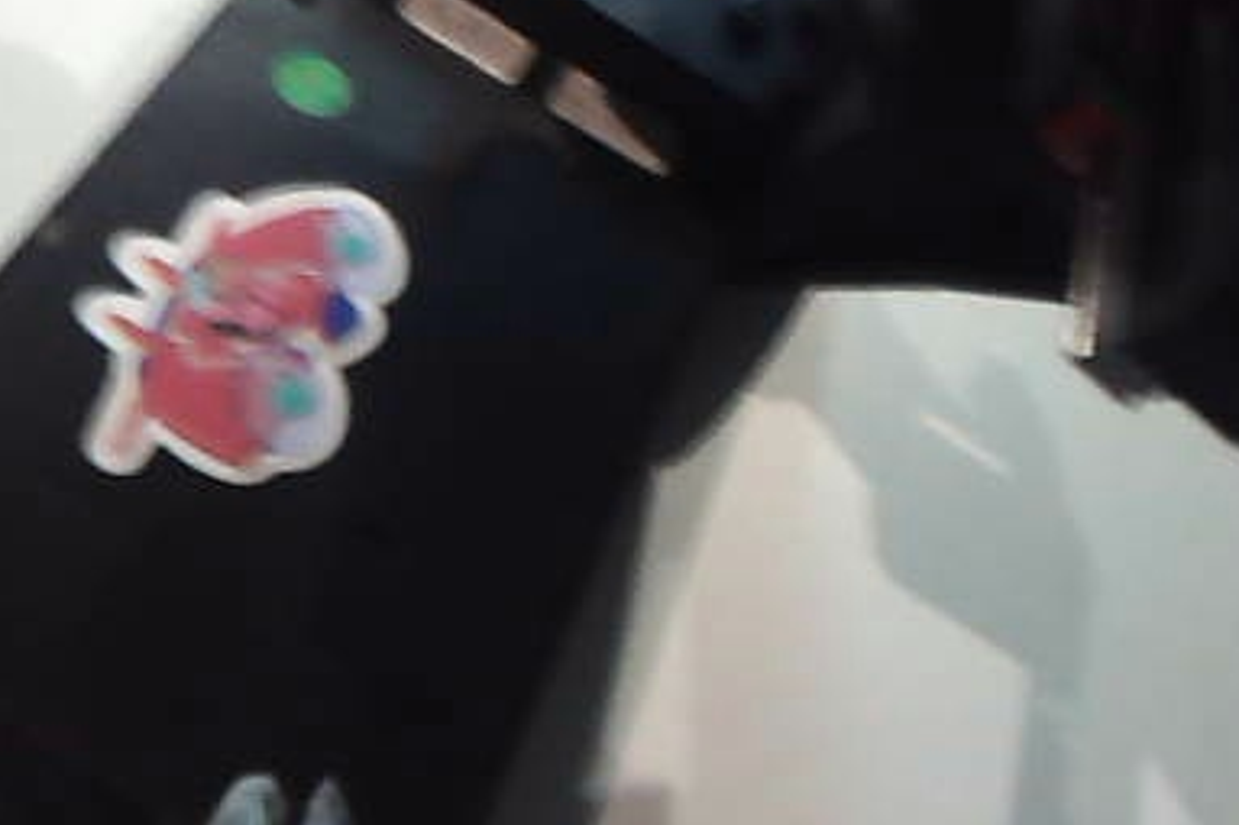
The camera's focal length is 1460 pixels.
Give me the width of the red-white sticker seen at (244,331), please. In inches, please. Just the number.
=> 1.4
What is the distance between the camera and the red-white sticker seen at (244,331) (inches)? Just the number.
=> 7.0
